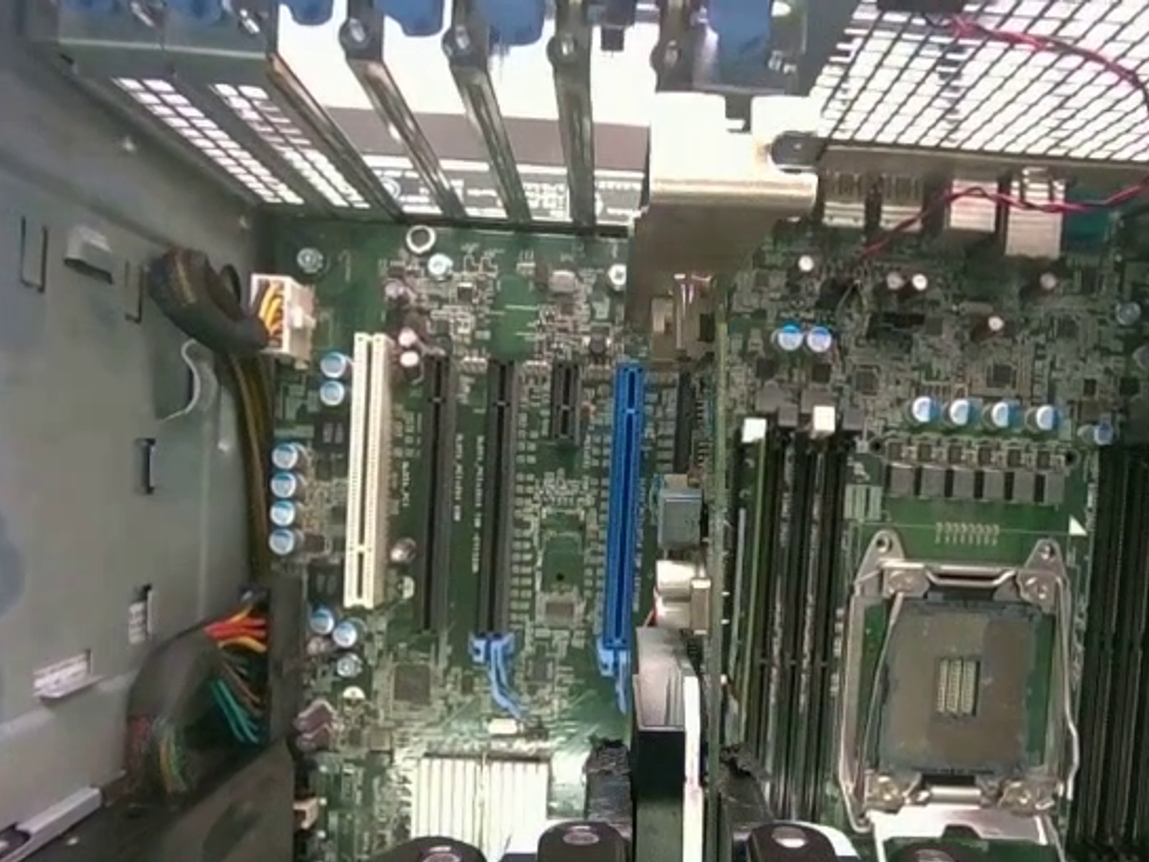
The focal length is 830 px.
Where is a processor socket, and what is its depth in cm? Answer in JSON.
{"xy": [960, 675], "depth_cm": 27.9}
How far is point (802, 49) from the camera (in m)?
0.16
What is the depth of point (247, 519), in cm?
26.9
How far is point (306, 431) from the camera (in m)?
0.27
